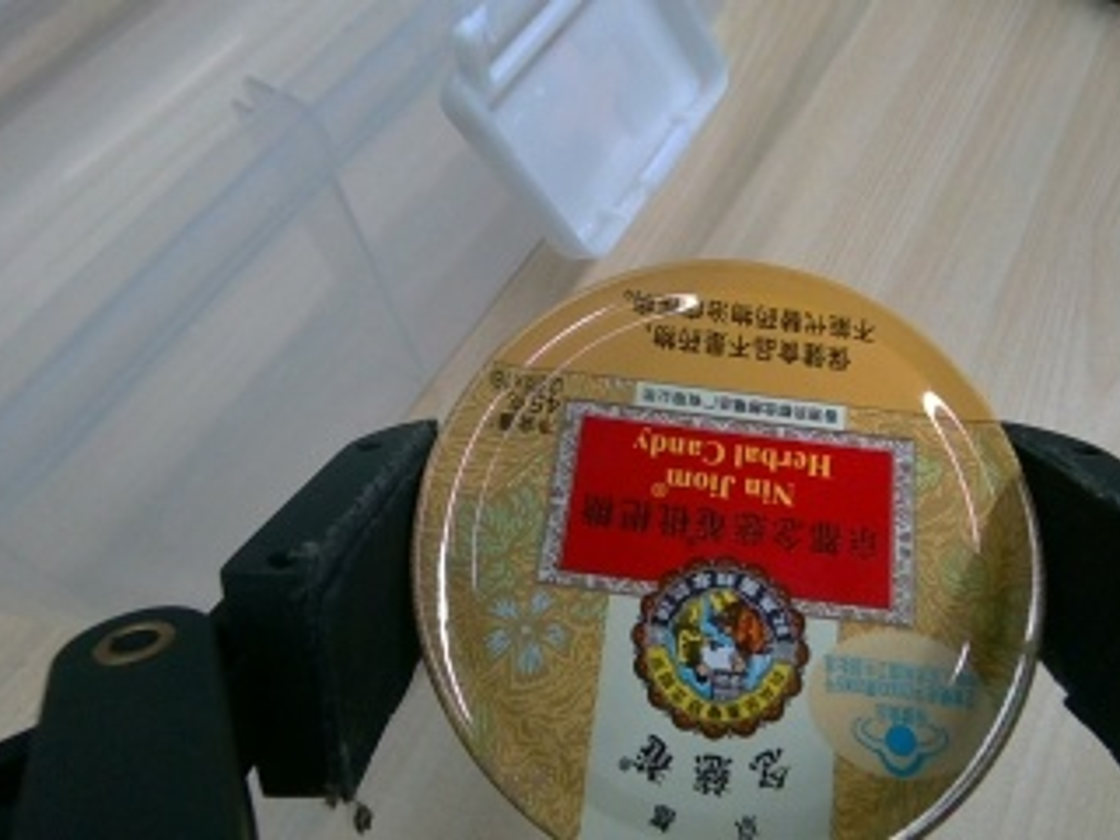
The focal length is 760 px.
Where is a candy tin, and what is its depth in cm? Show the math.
Location: (726, 551)
Opposite edges: (418, 551), (1037, 551)
Size in pixels = 1037 - 418 = 619 px
Physical size ≈ 6.4 cm
Depth = focal length × physical size / size in pixels = 760 × 6.4 / 619 = 7.9 cm
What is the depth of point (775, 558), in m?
0.076
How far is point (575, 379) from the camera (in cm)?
8.2
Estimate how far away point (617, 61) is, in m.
0.174
